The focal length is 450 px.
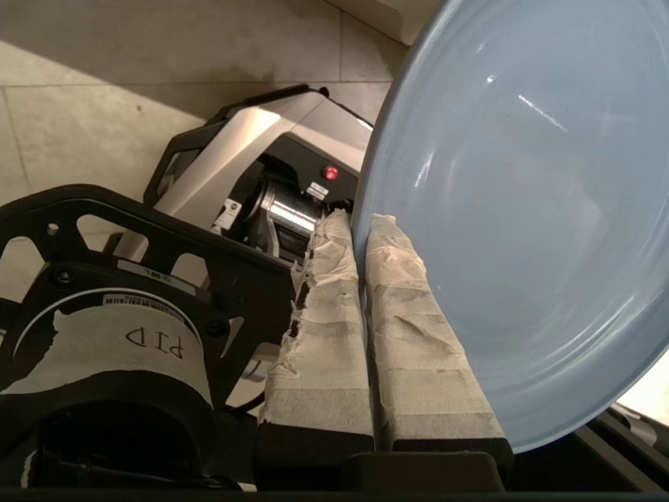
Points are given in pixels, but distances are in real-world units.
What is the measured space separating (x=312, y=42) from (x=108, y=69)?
1.456ft

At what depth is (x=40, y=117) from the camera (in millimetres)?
911

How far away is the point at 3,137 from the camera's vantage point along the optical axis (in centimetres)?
90.4

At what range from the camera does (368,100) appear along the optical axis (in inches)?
44.12

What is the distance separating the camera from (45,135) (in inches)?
36.52

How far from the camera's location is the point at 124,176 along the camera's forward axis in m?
1.01

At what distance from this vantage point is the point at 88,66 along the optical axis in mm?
905

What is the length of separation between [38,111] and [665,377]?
2.60m

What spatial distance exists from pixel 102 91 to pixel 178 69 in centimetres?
16.6

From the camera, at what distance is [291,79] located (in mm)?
1043

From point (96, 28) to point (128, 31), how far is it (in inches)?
2.36

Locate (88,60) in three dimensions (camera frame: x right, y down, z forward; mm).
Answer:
(-503, -389, 901)

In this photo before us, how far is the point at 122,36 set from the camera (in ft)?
2.97

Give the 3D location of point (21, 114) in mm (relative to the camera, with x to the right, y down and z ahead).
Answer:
(-643, -280, 899)

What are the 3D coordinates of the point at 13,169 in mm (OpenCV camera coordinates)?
(-684, -173, 932)

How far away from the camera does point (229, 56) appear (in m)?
0.98
